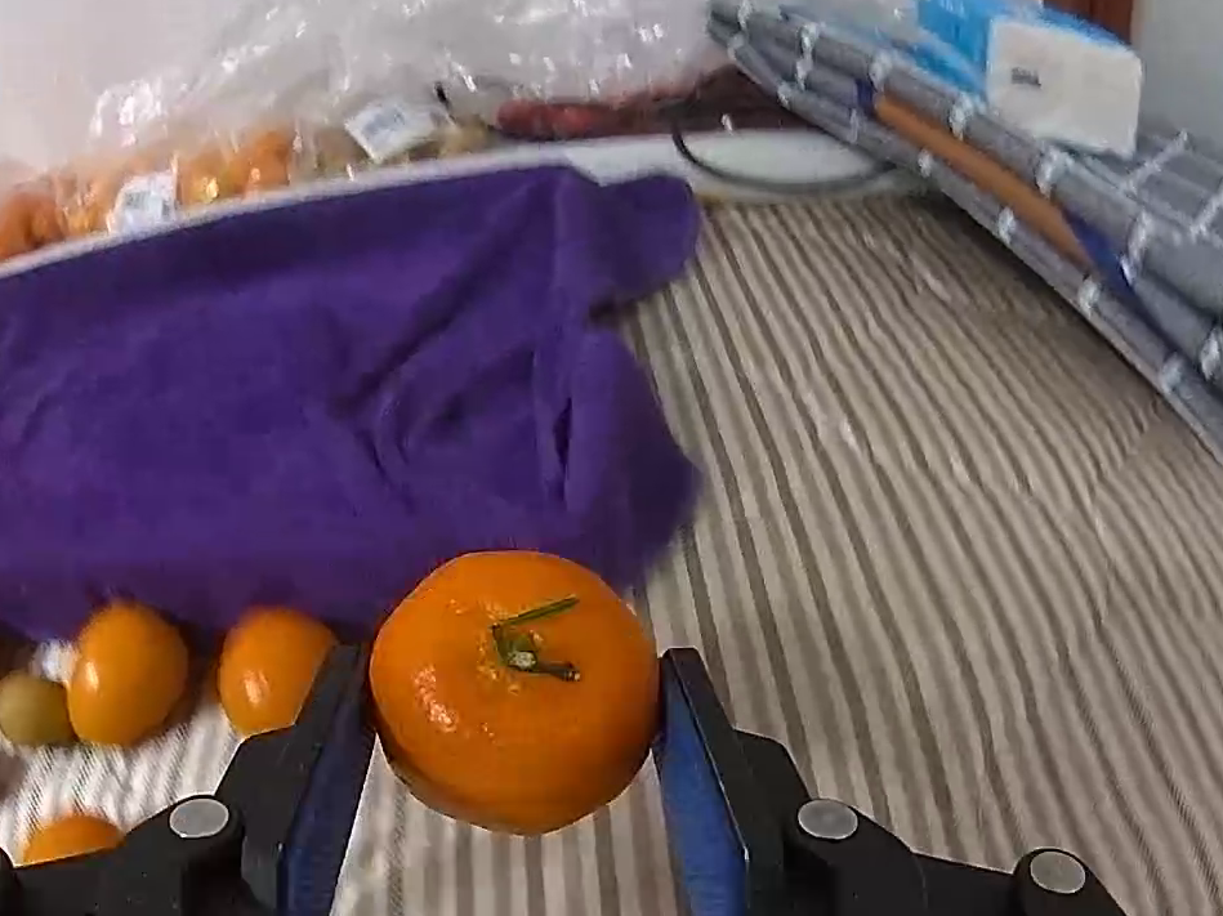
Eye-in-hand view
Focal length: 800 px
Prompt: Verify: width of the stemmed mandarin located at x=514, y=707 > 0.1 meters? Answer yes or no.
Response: No.

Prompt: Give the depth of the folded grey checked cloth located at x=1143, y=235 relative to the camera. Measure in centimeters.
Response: 19.8 centimeters.

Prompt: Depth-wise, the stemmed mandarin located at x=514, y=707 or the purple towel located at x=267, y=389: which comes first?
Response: The stemmed mandarin.

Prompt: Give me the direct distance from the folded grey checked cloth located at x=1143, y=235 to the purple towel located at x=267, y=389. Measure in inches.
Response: 12.8 inches.

